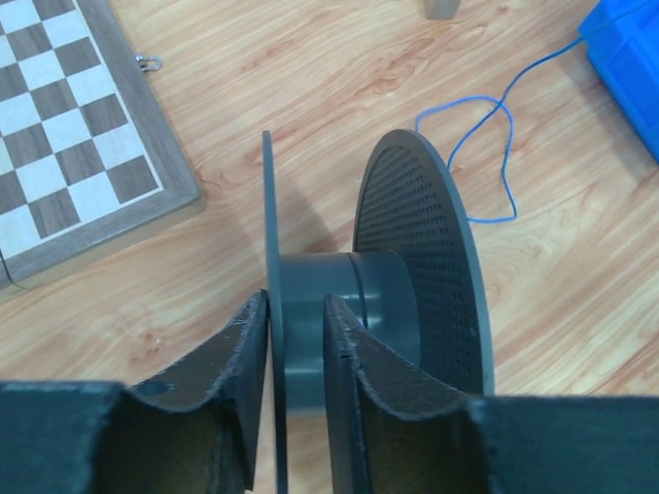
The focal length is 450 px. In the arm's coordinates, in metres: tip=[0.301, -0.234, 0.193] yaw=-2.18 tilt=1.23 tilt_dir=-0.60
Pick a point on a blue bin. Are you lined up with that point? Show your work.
Blue bin: at (656, 51)
Where the gripper would land, going straight down: (295, 322)
Error right in the picture ≈ 0.276 m
Error up in the picture ≈ 0.229 m
Picture right, in the arm's axes = (cos(yaw), sin(yaw)) = (cos(-2.18), sin(-2.18)) = (-0.572, -0.820)
Picture up, in the arm's axes = (-sin(yaw), cos(yaw)) = (0.820, -0.572)
Move = error right × picture right + error up × picture up = 0.276 × (-0.572, -0.820) + 0.229 × (0.820, -0.572) = (0.030, -0.357) m
Goal = tip + move = (0.301, -0.234) + (0.030, -0.357) = (0.331, -0.591) m
Length of the move = √(0.030² + (-0.357)²) = 0.358 m
Lined up (within 0.02 m)? 0.358 ≥ 0.02, so no
